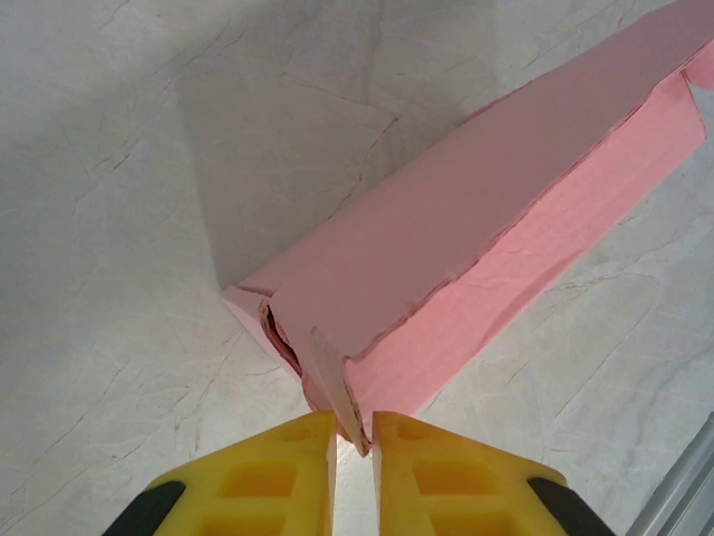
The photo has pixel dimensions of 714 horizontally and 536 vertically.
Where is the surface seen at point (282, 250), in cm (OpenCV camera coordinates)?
(-3.0, -0.8, 19.7)

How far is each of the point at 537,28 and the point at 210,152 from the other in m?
0.198

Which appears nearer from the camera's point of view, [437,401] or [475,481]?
[475,481]

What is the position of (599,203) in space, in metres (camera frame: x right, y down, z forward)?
(0.070, -0.019, 0.123)

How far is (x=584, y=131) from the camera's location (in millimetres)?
99

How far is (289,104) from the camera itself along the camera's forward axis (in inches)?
7.84

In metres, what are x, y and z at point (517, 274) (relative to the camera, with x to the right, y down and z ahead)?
(0.043, 0.001, 0.114)

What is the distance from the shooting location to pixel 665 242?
0.279 m

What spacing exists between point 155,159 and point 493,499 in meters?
0.175

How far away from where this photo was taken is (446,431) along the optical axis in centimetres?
7.8

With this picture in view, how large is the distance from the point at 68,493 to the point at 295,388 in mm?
95

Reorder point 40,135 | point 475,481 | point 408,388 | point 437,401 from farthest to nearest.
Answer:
point 437,401, point 40,135, point 408,388, point 475,481

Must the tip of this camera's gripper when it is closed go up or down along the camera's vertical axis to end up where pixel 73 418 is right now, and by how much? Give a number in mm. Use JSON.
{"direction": "down", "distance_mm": 22}

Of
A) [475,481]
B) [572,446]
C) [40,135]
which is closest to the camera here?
[475,481]

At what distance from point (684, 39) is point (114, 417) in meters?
0.223

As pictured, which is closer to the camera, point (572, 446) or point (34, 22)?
point (34, 22)

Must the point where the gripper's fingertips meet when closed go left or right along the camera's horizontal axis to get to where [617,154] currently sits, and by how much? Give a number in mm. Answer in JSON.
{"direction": "right", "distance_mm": 74}

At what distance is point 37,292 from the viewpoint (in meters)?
0.165

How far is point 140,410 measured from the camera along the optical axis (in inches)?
6.92

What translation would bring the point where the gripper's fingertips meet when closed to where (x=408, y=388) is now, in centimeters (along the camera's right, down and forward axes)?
(1.3, -0.7, 1.2)

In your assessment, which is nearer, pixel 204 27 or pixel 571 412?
pixel 204 27

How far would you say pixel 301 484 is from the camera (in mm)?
63

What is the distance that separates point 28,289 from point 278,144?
4.51 inches

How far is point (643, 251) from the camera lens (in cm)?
27.3

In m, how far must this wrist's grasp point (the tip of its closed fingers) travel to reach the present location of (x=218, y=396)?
0.111

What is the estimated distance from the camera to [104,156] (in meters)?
0.173

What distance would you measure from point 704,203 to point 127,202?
0.349 meters
